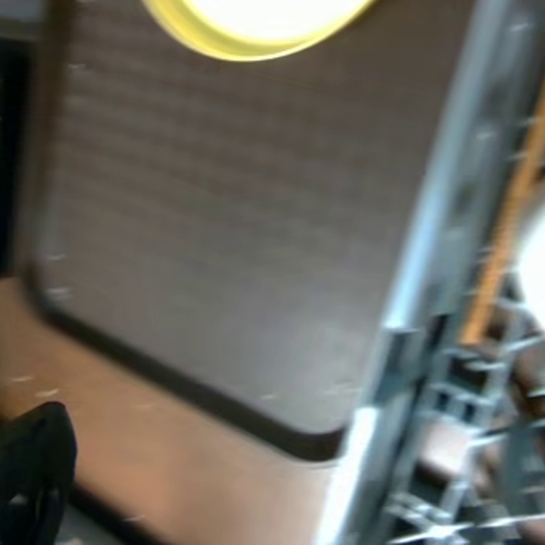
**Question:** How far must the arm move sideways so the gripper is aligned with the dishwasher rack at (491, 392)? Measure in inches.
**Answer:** 3.3 in right.

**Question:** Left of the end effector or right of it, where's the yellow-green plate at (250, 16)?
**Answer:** Left.

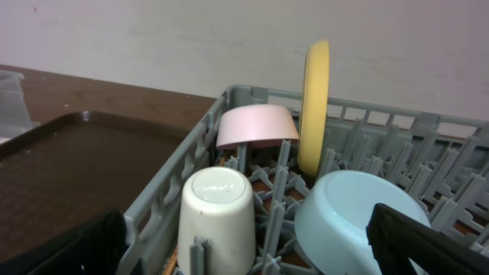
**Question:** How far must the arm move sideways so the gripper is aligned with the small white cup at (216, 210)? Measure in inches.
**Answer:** 0.8 in left.

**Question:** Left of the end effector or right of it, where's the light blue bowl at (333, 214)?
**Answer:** Right.

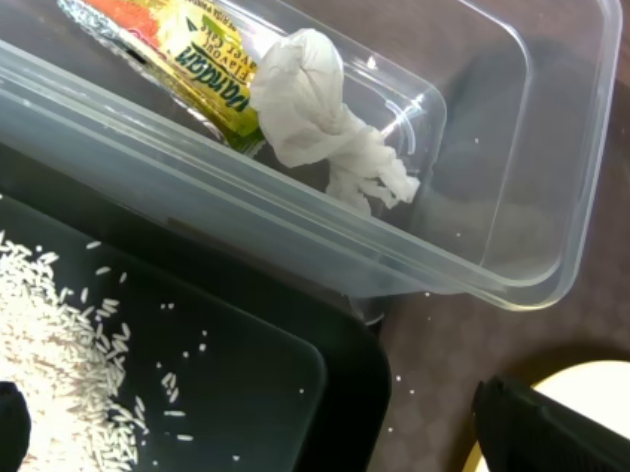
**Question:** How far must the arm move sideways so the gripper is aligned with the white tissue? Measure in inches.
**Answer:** 1.0 in right.

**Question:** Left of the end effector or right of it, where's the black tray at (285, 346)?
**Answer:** Right.

